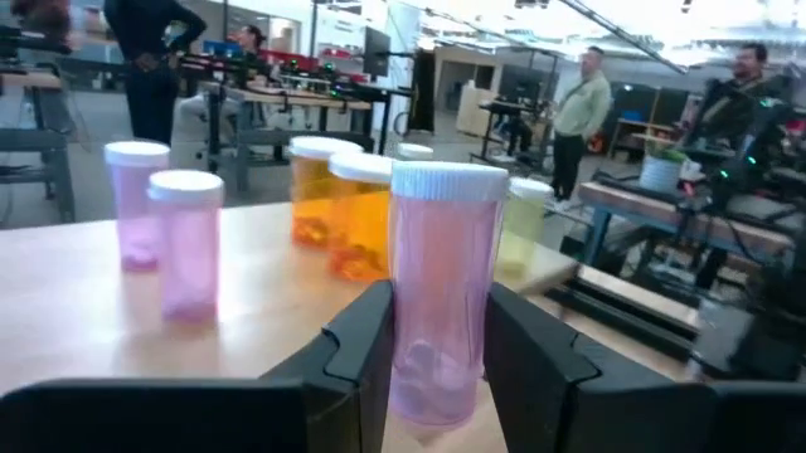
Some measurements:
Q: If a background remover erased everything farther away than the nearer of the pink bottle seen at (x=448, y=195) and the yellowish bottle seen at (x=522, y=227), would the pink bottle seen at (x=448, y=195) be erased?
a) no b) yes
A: a) no
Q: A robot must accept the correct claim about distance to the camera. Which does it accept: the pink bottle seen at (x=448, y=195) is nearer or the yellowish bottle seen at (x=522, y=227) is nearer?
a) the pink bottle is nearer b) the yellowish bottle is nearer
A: a) the pink bottle is nearer
